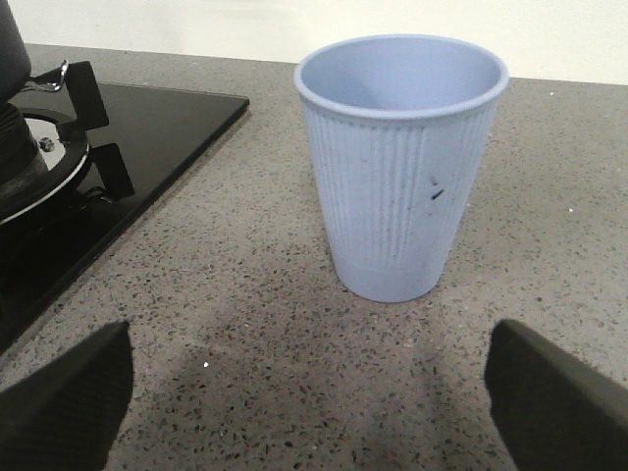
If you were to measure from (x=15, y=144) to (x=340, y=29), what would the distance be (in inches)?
11.73

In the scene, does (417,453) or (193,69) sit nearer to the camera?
(417,453)

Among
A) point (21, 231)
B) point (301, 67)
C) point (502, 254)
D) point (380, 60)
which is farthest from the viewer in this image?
point (21, 231)

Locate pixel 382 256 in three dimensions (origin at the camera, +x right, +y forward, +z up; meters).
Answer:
(0.028, 0.206, -0.014)

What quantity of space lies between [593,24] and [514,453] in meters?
0.417

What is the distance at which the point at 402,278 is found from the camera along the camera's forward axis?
0.218 metres

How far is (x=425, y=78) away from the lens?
0.219m

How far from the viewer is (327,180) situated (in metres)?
0.191

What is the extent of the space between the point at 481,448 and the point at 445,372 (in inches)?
1.31

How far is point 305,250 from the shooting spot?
0.271 meters

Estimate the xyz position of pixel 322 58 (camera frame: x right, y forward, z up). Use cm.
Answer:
(0.2, 20.9, 7.2)

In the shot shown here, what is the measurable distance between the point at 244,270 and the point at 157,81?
0.980ft

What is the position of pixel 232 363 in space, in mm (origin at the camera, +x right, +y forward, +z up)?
(-38, 214, -62)

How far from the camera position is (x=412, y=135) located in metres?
0.160

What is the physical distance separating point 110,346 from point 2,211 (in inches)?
10.22

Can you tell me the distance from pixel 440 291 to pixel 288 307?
76mm

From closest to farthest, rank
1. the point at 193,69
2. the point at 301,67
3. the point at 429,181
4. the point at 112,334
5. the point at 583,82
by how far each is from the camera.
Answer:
the point at 112,334, the point at 429,181, the point at 301,67, the point at 583,82, the point at 193,69

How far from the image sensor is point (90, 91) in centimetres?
35.3

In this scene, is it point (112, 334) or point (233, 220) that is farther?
point (233, 220)

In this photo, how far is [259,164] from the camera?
0.350 meters

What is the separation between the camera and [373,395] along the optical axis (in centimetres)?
19.8

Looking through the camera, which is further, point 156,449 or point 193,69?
point 193,69

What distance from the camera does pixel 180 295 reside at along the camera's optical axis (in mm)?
249
